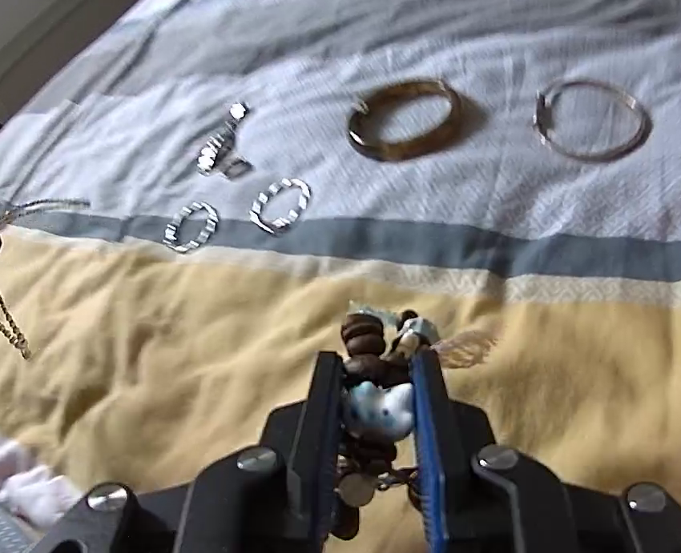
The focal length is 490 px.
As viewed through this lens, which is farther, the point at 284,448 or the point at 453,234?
the point at 453,234

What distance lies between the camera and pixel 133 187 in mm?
388

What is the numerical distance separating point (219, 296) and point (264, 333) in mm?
46

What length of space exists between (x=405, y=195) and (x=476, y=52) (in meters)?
0.15

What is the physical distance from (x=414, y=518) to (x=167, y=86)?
1.623 feet

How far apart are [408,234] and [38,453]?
27.6 centimetres

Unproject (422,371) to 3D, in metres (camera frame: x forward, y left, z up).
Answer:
(0.113, -0.019, -0.022)

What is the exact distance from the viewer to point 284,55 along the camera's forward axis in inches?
16.79

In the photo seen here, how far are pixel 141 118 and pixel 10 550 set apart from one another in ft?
1.38

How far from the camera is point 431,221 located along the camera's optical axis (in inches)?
9.70

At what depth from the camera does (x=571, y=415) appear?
0.17 metres

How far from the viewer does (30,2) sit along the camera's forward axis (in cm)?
112.4

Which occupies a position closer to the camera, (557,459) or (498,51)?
(557,459)

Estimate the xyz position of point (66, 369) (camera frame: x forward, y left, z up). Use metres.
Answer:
(0.293, 0.186, -0.066)

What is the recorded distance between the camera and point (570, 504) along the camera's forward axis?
66 millimetres

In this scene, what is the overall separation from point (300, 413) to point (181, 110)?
0.42 meters

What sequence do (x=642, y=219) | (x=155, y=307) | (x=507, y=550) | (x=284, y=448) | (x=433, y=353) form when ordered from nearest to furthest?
(x=507, y=550)
(x=284, y=448)
(x=433, y=353)
(x=642, y=219)
(x=155, y=307)

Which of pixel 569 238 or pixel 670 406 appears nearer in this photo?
pixel 670 406

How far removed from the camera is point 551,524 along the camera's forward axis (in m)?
0.06

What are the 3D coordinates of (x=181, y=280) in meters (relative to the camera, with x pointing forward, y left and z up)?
(0.297, 0.099, -0.004)

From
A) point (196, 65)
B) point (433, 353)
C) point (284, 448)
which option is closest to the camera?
point (284, 448)

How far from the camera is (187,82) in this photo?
476 millimetres

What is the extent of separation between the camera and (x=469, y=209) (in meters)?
0.24
